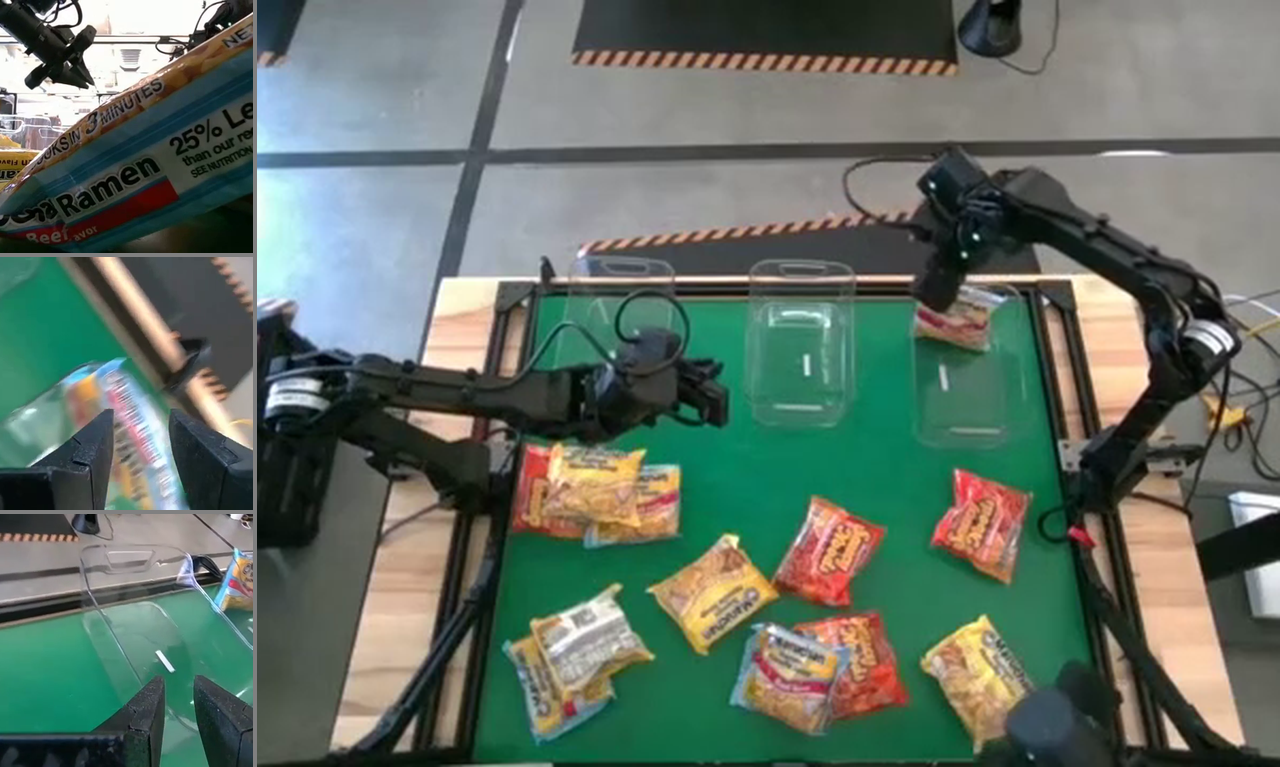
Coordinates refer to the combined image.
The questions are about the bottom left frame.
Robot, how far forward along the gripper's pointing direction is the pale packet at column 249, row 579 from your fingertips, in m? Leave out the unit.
0.342
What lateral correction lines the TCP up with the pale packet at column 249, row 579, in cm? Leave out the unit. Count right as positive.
+15.6
